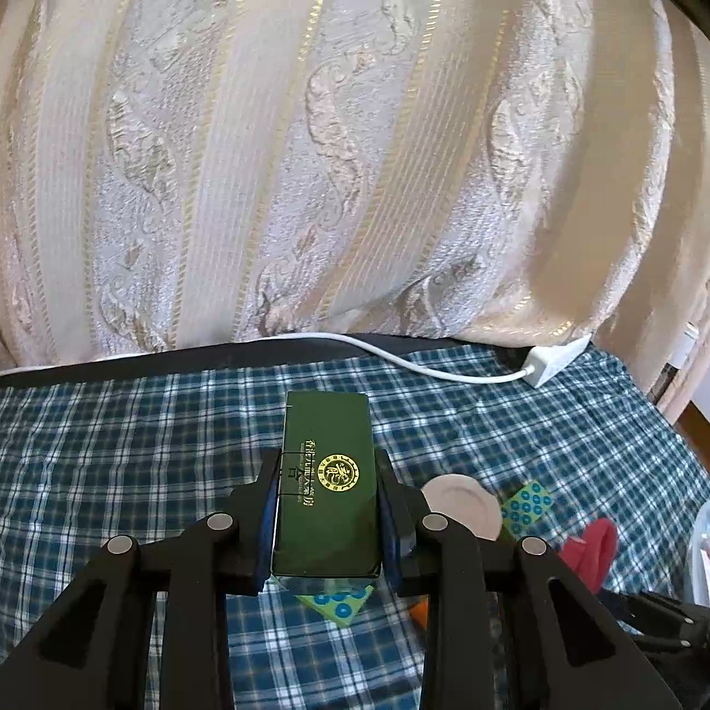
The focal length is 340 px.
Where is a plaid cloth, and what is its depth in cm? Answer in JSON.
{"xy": [52, 469], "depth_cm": 21.4}
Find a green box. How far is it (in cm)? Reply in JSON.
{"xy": [328, 548], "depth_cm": 8.5}
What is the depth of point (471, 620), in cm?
4.4
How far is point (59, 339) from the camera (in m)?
0.296
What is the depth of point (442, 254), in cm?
27.7
